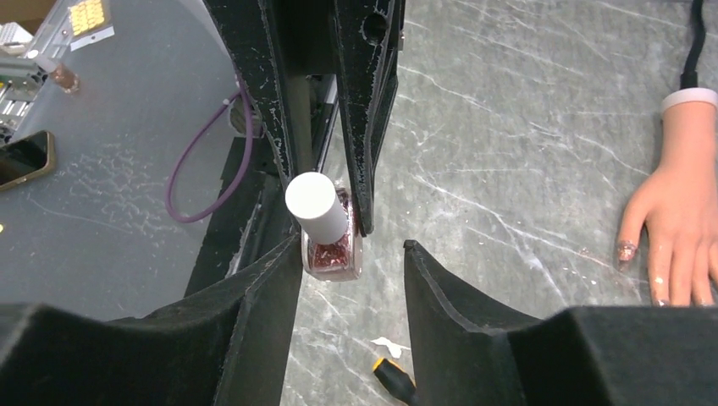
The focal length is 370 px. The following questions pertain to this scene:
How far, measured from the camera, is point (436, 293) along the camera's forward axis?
0.088 metres

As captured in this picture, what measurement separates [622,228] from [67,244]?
0.680m

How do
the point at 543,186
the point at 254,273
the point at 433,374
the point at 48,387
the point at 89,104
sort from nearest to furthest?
the point at 48,387, the point at 433,374, the point at 254,273, the point at 543,186, the point at 89,104

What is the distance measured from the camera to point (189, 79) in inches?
22.03

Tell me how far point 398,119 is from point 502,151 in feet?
0.455

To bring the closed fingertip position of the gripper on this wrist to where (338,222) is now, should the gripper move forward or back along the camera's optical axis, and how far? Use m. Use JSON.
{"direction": "back", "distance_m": 0.023}

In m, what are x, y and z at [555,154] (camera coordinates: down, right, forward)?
(-0.057, 0.229, 0.441)

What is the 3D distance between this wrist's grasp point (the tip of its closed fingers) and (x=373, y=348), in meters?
0.277

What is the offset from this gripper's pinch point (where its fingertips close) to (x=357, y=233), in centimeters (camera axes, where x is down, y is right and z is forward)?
(-0.6, 0.2, 0.0)

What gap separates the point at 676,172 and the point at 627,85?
143 millimetres

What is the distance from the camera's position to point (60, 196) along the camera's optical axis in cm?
51.6

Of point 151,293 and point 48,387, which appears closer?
point 48,387

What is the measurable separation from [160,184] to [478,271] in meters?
0.427

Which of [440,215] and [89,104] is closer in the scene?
[440,215]

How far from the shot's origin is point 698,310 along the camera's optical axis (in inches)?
1.32

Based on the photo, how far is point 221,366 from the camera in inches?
2.71

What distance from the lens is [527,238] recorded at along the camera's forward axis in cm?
40.9

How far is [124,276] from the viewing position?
456 mm

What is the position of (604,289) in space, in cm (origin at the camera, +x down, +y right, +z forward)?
(9.2, 24.9, 37.9)

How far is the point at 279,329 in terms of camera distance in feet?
0.368

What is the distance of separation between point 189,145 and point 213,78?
0.118 m

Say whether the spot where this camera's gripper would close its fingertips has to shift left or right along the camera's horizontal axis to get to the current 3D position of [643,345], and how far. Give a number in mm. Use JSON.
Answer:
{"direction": "right", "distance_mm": 30}

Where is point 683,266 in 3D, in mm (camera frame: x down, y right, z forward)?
(64, 311, 356)

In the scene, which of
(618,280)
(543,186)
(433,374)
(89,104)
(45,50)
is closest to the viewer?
(433,374)

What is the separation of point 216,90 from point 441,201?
36.8 cm

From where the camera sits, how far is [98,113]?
56.3 centimetres

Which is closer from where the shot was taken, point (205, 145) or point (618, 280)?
point (618, 280)
